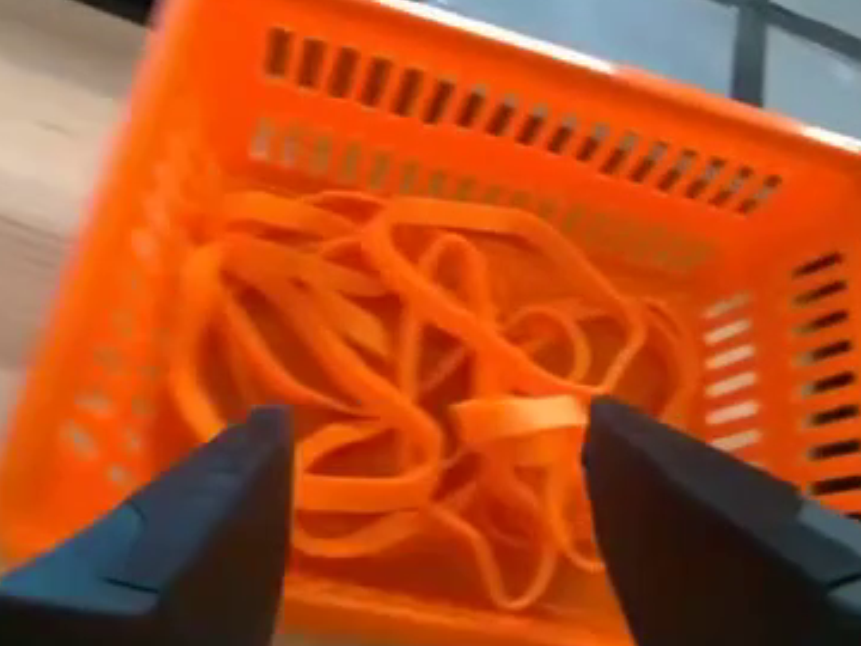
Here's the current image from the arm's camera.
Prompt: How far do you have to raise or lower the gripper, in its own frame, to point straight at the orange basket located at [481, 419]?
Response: down by 2.1 cm

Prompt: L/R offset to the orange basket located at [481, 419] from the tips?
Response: right by 1.0 cm

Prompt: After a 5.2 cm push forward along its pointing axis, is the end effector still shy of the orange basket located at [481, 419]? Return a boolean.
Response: false

